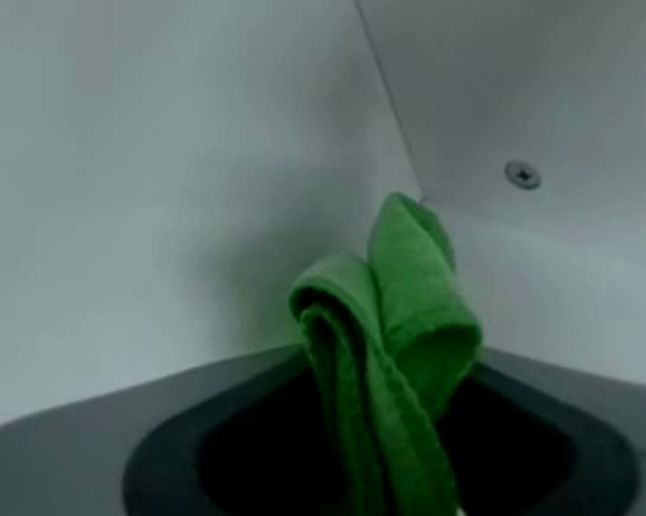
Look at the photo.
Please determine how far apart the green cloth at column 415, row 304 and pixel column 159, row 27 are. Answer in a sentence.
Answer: Pixel column 159, row 27 lies at a distance from the green cloth at column 415, row 304 of about 95 mm.
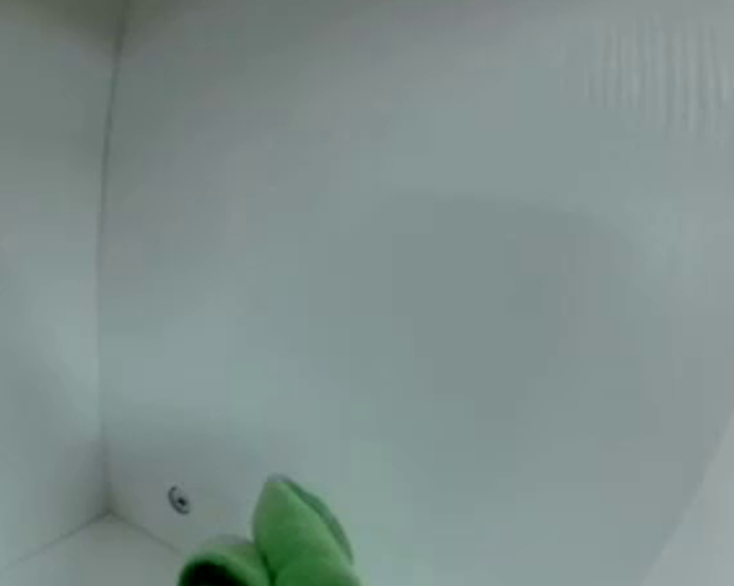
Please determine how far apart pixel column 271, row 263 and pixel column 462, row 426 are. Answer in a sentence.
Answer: Pixel column 462, row 426 lies at a distance from pixel column 271, row 263 of about 81 mm.
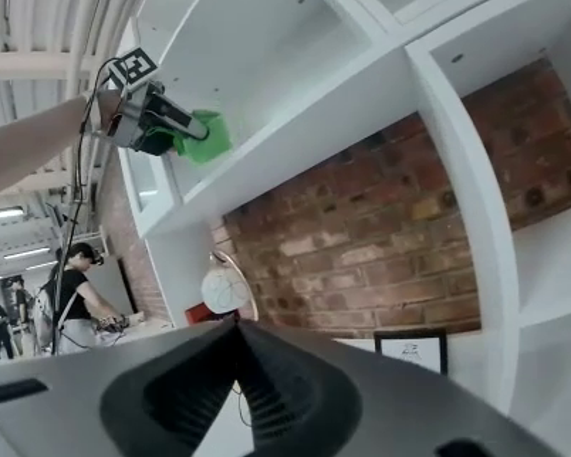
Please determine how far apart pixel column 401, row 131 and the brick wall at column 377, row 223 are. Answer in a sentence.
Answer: The brick wall at column 377, row 223 lies at a distance from pixel column 401, row 131 of about 208 mm.
